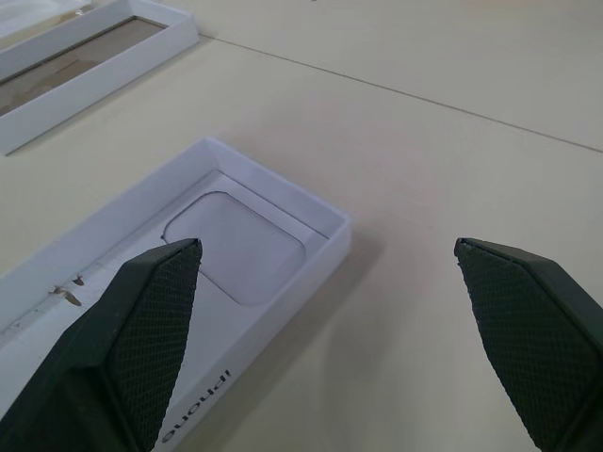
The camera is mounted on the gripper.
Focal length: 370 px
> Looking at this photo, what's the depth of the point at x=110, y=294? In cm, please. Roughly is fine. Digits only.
7
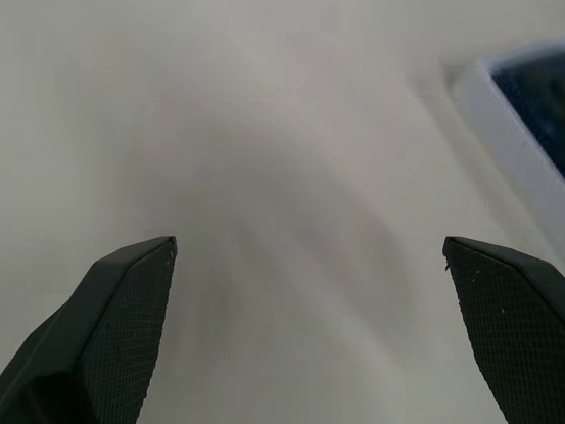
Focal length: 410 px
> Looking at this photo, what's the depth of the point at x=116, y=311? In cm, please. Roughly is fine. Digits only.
7
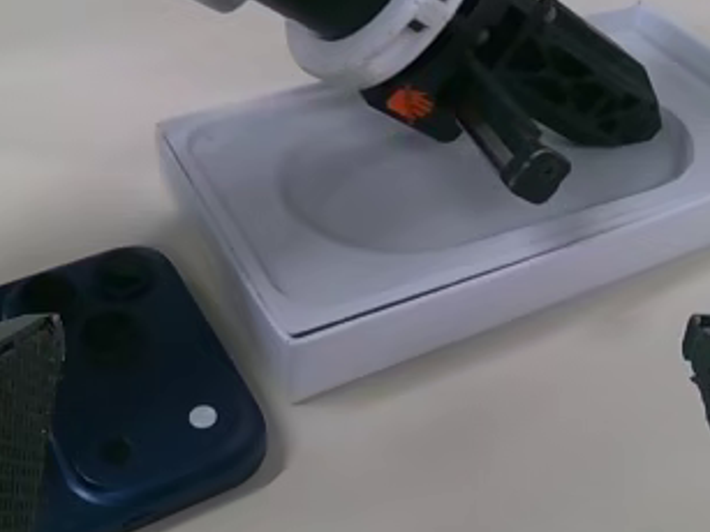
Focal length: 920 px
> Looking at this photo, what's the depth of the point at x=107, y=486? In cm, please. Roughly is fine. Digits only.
19
